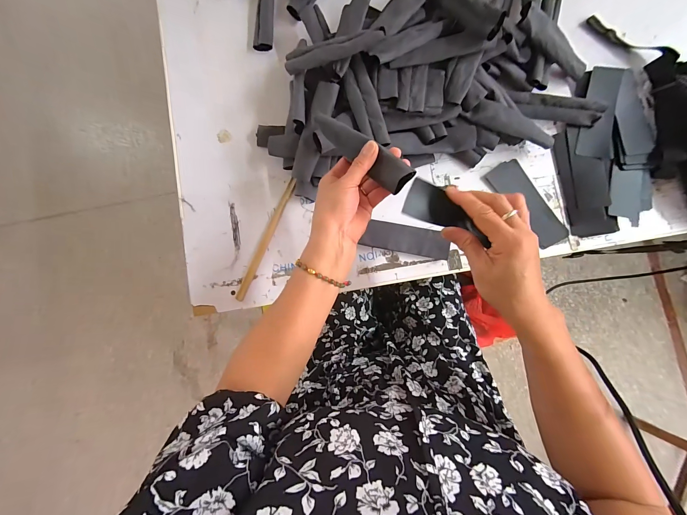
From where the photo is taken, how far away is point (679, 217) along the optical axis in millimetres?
472

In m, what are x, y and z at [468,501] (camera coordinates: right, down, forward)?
(0.088, 0.171, 0.206)

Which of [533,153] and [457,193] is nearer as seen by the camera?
[457,193]

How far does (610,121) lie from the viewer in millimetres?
471

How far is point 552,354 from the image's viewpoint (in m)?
0.291

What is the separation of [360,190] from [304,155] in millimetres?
138

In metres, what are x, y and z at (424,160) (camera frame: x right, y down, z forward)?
(0.133, -0.161, 0.488)

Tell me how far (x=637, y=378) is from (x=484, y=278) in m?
1.441

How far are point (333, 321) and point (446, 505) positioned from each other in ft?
1.170

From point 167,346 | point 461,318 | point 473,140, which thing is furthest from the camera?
point 167,346

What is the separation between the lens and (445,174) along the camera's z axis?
1.618 ft

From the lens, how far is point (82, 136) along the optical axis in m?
1.348

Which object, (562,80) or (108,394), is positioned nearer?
(562,80)

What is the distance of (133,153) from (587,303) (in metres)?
2.062

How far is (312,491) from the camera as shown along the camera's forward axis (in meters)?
0.207

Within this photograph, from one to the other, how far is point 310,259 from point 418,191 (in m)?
0.142

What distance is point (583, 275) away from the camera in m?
1.232

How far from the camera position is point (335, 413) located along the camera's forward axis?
0.911 ft

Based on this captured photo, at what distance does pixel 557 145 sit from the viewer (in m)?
0.485

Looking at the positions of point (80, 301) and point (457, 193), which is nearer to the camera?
point (457, 193)

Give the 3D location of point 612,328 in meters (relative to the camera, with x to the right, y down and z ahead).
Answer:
(1.099, 0.291, 1.205)

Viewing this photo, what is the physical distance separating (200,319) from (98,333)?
580mm

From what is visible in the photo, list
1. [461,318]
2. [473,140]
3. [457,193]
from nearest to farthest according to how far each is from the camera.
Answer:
[457,193]
[473,140]
[461,318]
